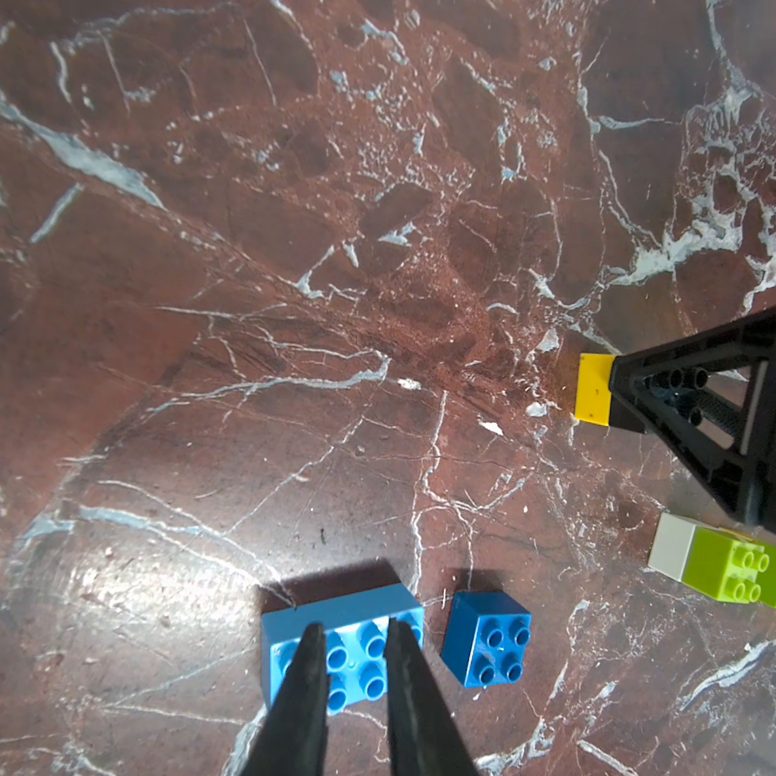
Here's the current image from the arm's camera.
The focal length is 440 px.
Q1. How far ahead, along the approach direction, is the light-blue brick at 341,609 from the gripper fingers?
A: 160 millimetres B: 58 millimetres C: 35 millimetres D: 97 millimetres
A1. B

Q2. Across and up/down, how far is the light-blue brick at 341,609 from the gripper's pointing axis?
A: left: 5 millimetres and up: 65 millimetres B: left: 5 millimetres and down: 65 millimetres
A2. B

